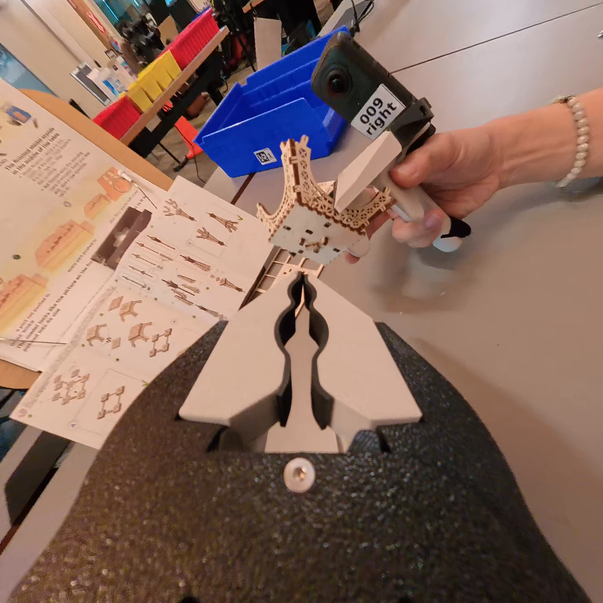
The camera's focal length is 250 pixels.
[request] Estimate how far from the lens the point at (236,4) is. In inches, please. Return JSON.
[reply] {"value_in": 102.8}
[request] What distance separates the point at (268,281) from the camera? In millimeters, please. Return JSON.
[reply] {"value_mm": 370}
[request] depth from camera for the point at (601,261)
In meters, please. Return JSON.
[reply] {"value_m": 0.204}
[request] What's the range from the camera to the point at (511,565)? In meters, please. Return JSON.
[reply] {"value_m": 0.040}
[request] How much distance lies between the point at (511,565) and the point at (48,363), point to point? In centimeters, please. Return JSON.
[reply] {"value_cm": 42.7}
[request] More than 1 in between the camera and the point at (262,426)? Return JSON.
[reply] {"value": true}
